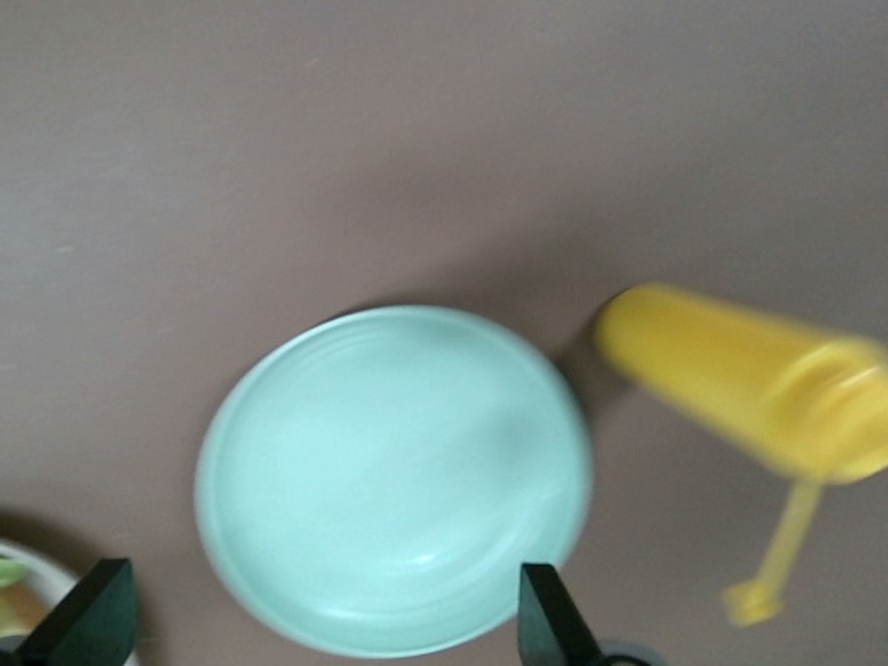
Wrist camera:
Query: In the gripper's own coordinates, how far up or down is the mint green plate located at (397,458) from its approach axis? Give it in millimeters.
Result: The up/down move of the end effector in its own frame that lines it up with the mint green plate located at (397,458) is 28 mm down.
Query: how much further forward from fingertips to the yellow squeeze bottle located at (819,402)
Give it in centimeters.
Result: Projected onto the approach axis, the distance from the fingertips to the yellow squeeze bottle located at (819,402) comes to 4.9 cm.
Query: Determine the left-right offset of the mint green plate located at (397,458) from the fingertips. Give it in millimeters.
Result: The sideways correction needed to align the end effector with the mint green plate located at (397,458) is 24 mm right.
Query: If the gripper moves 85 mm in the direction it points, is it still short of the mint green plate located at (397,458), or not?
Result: yes
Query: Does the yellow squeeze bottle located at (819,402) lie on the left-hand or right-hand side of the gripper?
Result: To reach the yellow squeeze bottle located at (819,402), the hand has to go right.
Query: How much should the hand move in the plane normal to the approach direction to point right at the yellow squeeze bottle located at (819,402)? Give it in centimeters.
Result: In the tool frame, pointing the fingers straight at the yellow squeeze bottle located at (819,402) calls for a shift of 15.4 cm right and 3.3 cm up.
